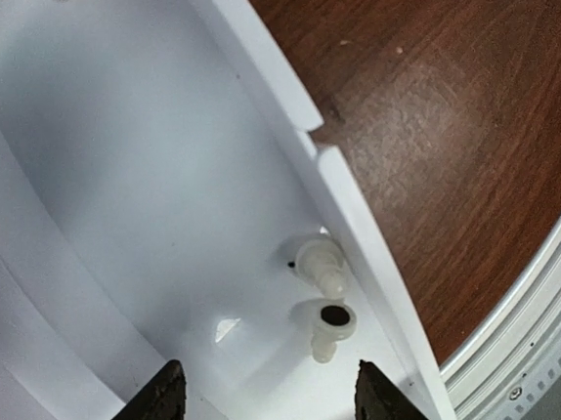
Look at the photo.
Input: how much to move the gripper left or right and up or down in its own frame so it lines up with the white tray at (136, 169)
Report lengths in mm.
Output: left by 42 / up by 58
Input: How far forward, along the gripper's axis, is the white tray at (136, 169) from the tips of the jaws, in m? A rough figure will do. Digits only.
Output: 0.03
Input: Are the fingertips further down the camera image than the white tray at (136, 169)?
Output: yes
